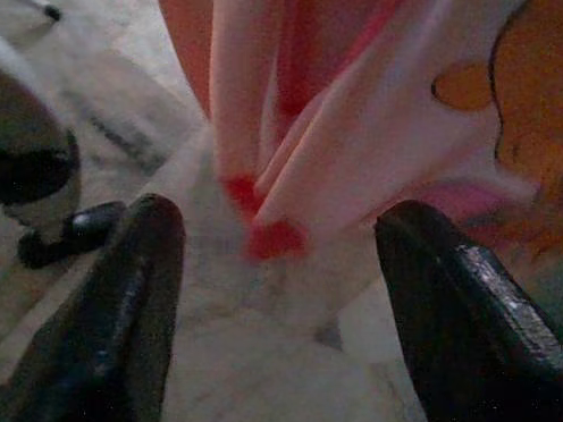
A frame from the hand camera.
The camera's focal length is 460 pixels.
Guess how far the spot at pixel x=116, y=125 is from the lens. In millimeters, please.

Around 839 millimeters.

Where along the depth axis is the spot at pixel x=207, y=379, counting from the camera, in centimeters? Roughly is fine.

I'd estimate 70 centimeters.

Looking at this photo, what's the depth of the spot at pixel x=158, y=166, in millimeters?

About 818 millimeters from the camera.

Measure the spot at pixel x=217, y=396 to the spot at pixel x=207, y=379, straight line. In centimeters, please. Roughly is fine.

My estimate is 3 centimeters.

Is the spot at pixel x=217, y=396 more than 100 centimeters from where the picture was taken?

no

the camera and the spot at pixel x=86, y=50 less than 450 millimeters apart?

no

